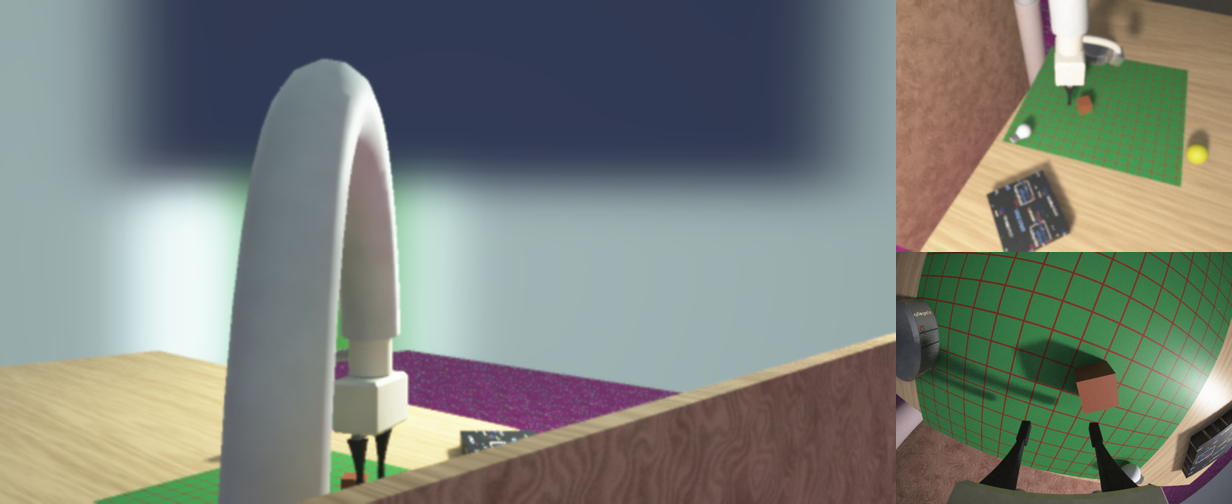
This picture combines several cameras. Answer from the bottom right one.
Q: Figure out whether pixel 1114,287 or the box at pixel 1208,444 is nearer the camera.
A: Pixel 1114,287.
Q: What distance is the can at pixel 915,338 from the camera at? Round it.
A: 9 cm.
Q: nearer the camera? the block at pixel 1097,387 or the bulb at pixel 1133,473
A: The block.
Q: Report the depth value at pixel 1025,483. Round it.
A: 47 cm.
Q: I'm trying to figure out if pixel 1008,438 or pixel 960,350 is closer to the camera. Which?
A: Pixel 960,350.
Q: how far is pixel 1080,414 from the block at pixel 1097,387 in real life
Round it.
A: 6 cm.
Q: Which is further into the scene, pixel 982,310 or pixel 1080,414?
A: Pixel 1080,414.
